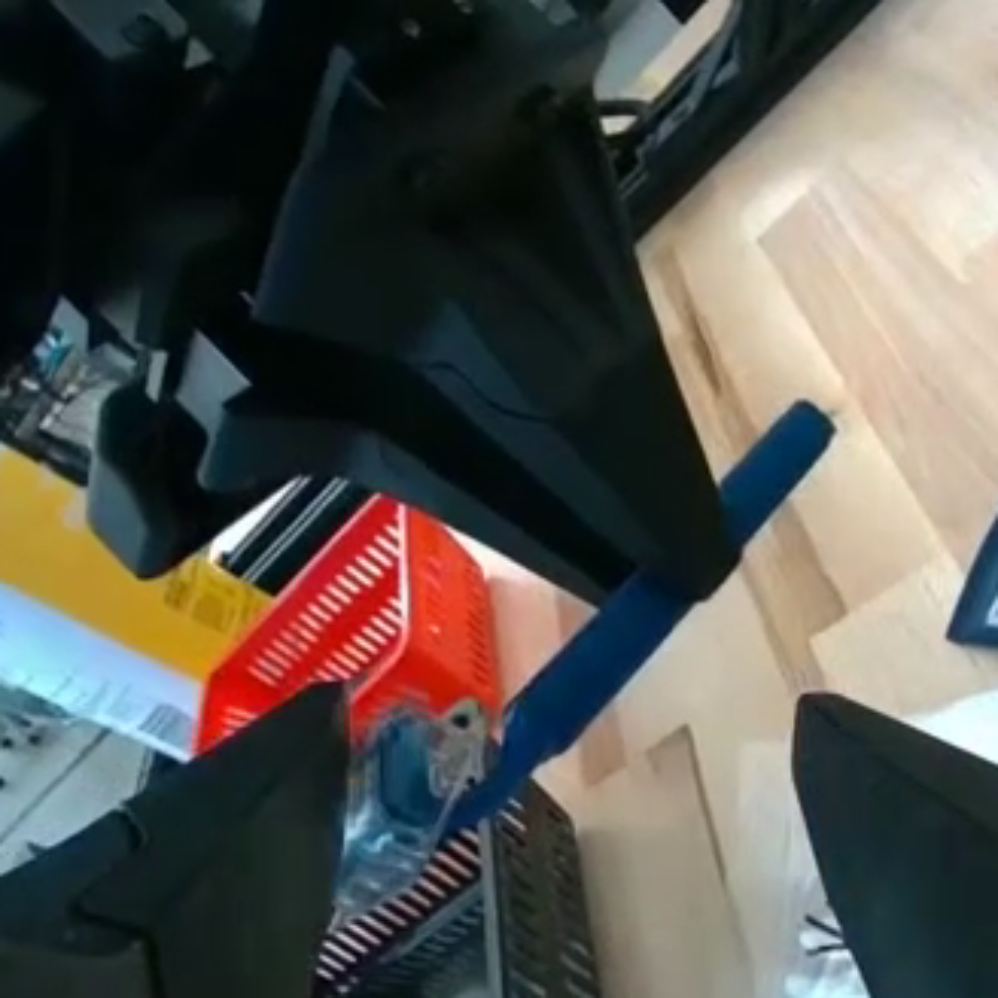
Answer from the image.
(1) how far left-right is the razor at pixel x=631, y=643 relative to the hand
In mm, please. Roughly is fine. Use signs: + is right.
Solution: 10
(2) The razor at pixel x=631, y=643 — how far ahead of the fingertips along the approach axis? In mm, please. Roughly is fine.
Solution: 28
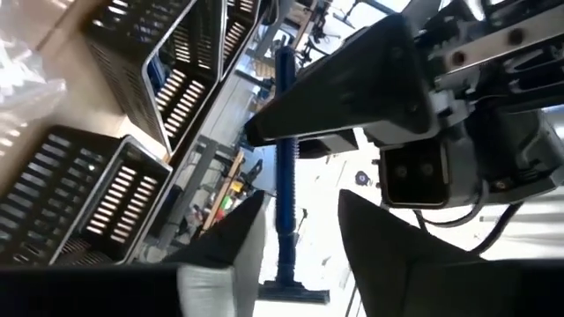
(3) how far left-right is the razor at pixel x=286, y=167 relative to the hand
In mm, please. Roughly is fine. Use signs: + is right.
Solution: -8
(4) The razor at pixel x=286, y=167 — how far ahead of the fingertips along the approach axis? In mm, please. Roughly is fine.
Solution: 17
